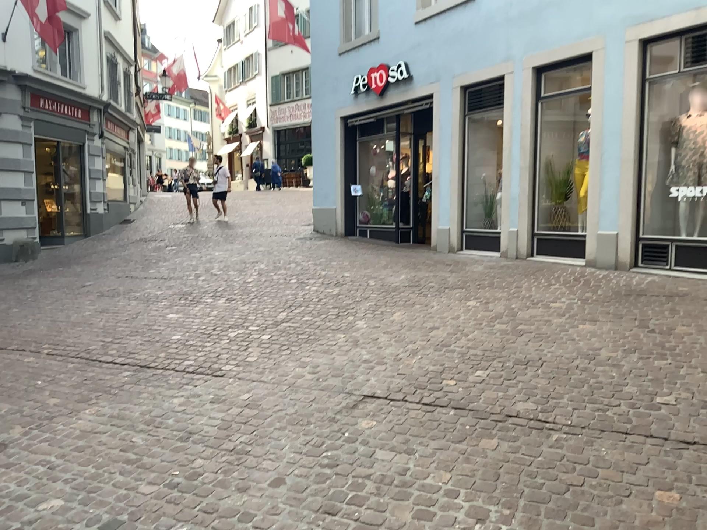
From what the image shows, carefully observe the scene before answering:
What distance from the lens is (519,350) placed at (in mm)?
4387

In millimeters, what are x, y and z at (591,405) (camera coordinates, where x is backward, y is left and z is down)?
(-3379, -1398, 807)

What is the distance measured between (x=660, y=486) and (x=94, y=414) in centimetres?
328

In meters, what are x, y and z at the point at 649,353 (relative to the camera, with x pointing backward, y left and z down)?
(-4.10, -2.10, 0.61)

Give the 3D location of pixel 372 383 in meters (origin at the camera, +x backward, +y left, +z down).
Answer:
(-3.99, -0.17, 0.80)

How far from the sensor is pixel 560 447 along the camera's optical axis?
2.95 m

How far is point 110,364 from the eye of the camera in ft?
16.0

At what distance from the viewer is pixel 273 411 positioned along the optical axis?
145 inches

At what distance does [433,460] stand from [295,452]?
732 mm

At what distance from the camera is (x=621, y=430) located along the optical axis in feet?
10.1

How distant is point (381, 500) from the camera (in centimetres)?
262

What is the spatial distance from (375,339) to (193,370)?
1490 millimetres

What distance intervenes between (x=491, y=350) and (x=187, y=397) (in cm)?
223

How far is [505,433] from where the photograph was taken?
3.14 meters

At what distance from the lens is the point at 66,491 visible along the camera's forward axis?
289cm

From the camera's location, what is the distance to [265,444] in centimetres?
324
